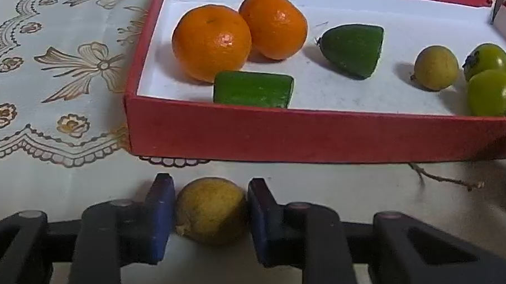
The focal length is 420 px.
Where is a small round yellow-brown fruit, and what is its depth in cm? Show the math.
Position in the image: (212, 206)
Edges: (211, 177), (211, 245)
Apparent size = 245 - 177 = 68 px
Real size ≈ 2.4 cm
Depth = focal length × real size / apparent size = 420 × 2.4 / 68 = 14.8 cm
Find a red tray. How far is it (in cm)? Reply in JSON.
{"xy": [380, 118], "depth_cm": 17.0}
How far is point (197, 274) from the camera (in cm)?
13.9
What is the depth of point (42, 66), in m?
0.249
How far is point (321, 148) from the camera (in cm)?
18.2
